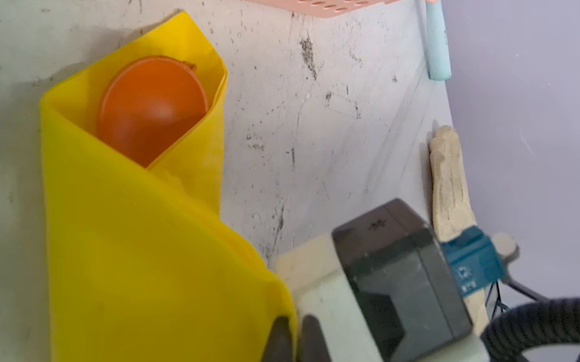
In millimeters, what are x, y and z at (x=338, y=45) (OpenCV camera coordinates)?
(38, -100, 295)

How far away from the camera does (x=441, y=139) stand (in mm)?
445

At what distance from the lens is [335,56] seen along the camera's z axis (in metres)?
0.289

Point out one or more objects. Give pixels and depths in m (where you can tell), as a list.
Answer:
- yellow paper napkin [143,287]
- orange spoon [152,104]: 0.147 m

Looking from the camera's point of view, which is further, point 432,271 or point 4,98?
point 4,98

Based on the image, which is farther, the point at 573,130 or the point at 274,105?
the point at 573,130

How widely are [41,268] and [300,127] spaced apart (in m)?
0.154

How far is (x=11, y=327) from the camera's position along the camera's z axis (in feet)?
0.404

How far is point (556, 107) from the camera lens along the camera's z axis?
52.6 centimetres

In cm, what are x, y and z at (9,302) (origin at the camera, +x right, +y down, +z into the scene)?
(-8.2, 3.2, 12.3)

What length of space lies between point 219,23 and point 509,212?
0.563 m

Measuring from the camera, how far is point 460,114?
0.596 meters

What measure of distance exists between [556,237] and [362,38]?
45.1cm

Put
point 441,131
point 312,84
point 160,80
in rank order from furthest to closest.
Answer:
point 441,131 → point 312,84 → point 160,80

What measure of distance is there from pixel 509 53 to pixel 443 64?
0.153 metres

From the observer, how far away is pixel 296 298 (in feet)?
0.324

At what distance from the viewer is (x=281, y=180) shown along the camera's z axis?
22.6 cm

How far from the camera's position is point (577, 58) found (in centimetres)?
49.6
